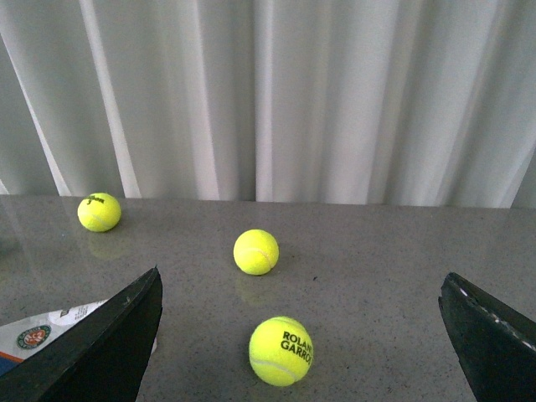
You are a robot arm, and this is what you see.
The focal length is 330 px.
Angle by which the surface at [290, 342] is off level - 26 deg
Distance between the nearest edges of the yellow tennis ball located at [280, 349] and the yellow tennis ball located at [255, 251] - 12.2 centimeters
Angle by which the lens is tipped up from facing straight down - 62 deg
